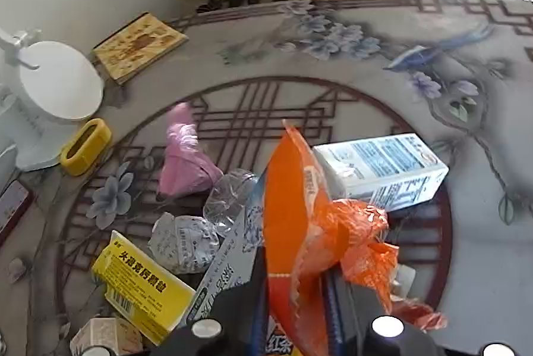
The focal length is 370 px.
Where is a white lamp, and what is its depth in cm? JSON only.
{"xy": [56, 90], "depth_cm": 46.3}
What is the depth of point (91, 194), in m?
0.417
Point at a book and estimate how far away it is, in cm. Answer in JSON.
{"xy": [138, 46], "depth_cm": 64.8}
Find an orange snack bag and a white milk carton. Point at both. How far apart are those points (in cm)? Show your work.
Orange snack bag: pixel (300, 219), depth: about 10.0 cm
White milk carton: pixel (382, 165), depth: about 28.6 cm
Difference in the image plane: about 6.9 cm
Depth difference = 28.6 - 10.0 = 18.6 cm
Distance = sqrt(difference in the image plane^2 + depth difference^2) = sqrt(6.9^2 + 18.6^2) = 19.8 cm
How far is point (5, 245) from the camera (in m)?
0.393
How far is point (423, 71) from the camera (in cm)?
43.9
